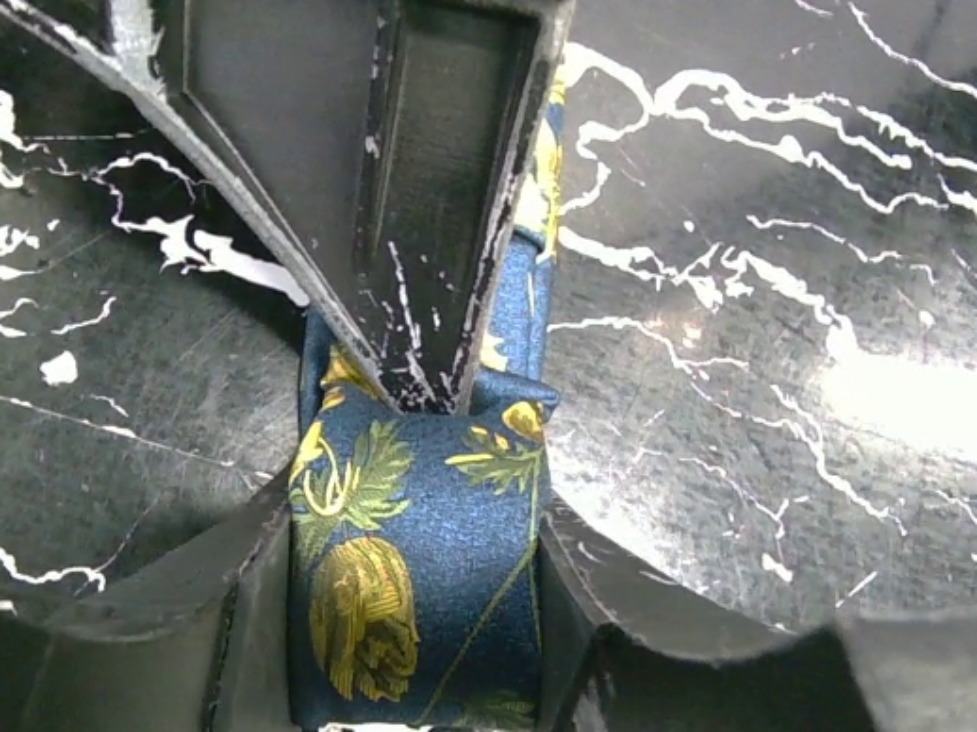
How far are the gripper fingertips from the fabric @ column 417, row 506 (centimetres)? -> roughly 3.3 cm
